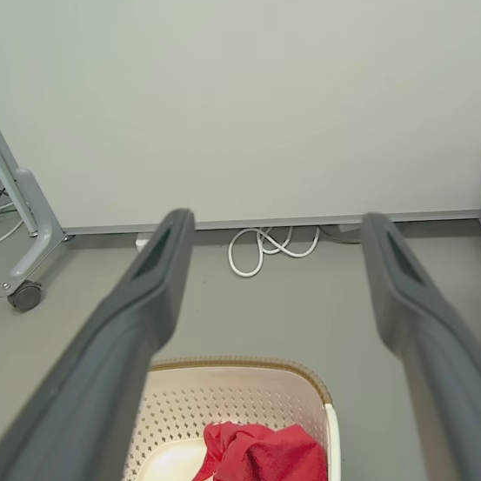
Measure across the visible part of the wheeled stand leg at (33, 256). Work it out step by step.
Actual size ≈ 25.6 cm
Edges: (26, 310), (42, 192)
Size in pixels = sqrt((42 - 26)^2 + (310 - 192)^2) = 119 px
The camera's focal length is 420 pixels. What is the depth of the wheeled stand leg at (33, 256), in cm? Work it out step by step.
Depth = focal length * actual size / size in pixels = 420 * 25.6 / 119 = 90.4 cm
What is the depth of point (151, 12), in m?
0.680
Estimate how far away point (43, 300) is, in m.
0.895
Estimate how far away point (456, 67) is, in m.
0.659
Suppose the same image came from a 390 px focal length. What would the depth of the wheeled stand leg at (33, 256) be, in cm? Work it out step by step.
Depth = focal length * actual size / size in pixels = 390 * 25.6 / 119 = 83.9 cm
